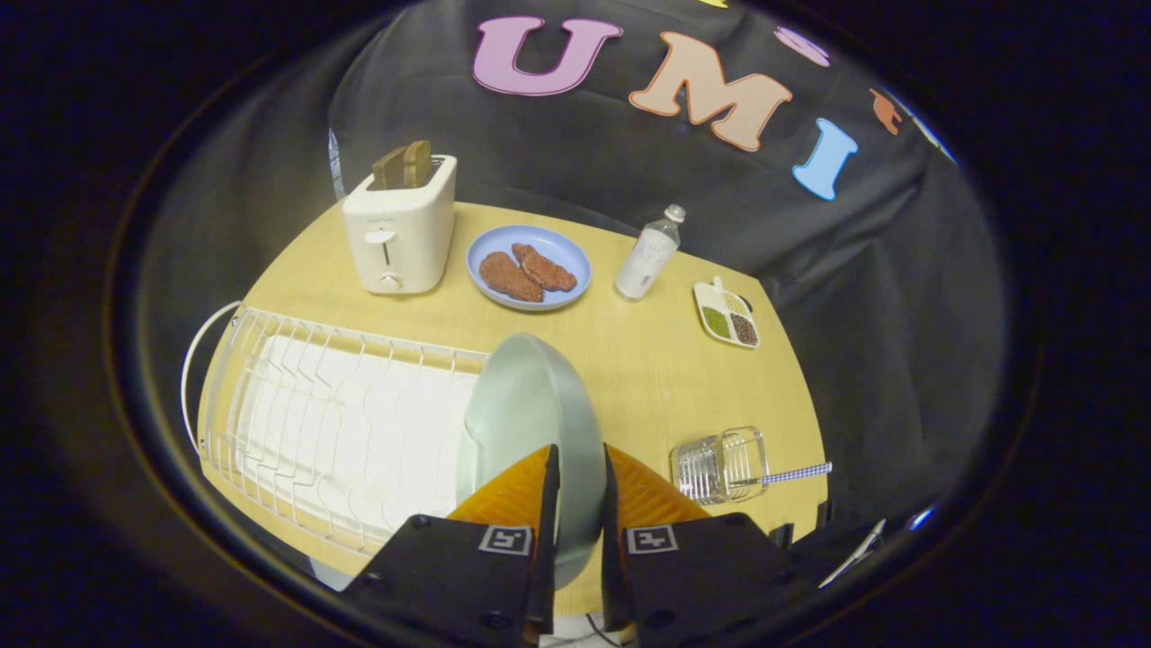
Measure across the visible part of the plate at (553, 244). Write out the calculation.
Real size: about 20.4 cm
Opposite edges: (468, 268), (591, 268)
Size in the image = 591 - 468 = 123 px
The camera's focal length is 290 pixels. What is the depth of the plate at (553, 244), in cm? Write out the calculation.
Distance from the camera = focal length * real size / size in the image = 290 * 20.4 / 123 = 48.1 cm
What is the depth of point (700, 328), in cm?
52.7
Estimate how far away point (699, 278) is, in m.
0.631
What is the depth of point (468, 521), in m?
0.073
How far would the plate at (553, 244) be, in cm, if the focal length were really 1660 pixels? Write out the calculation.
Distance from the camera = focal length * real size / size in the image = 1660 * 20.4 / 123 = 275.3 cm
